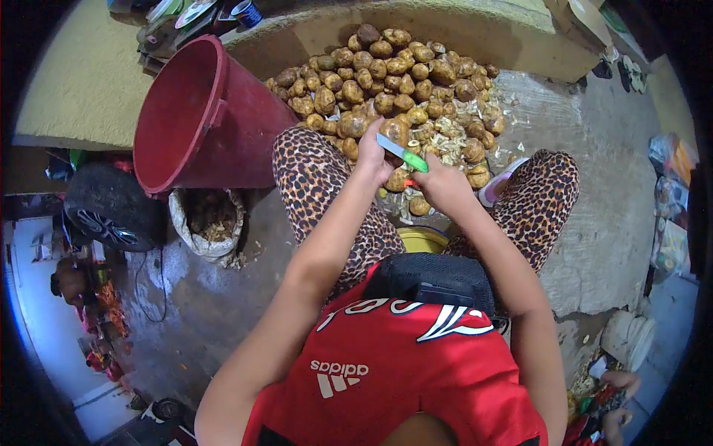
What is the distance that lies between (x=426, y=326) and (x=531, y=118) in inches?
35.21

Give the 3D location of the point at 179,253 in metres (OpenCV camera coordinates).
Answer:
(-1.005, 0.183, 1.020)

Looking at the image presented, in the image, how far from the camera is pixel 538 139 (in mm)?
628

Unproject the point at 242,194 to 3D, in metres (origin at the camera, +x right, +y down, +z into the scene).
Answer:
(-0.483, -0.115, 0.900)

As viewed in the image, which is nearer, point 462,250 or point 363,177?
point 363,177

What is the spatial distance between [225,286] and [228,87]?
90.3cm

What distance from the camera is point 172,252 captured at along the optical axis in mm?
1038

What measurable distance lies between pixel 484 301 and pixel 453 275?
6.6 cm

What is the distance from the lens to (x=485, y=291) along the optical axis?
29.4 cm

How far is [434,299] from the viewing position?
258 millimetres

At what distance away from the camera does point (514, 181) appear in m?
0.38

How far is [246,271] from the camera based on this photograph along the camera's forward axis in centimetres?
94.0

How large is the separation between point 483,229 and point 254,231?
0.88m

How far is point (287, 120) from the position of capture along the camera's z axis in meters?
0.71

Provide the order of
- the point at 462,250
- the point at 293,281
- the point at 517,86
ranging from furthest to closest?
the point at 517,86 > the point at 462,250 > the point at 293,281

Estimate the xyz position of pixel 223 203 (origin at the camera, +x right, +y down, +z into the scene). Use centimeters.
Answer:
(-53.9, -7.4, 82.8)

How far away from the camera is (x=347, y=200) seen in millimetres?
346

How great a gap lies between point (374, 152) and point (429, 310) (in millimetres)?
239

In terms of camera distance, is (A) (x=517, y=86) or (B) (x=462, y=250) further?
(A) (x=517, y=86)

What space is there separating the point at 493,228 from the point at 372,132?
0.25 meters

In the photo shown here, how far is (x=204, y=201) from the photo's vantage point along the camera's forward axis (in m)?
0.85

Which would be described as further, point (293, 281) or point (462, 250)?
point (462, 250)

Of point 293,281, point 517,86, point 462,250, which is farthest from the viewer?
point 517,86
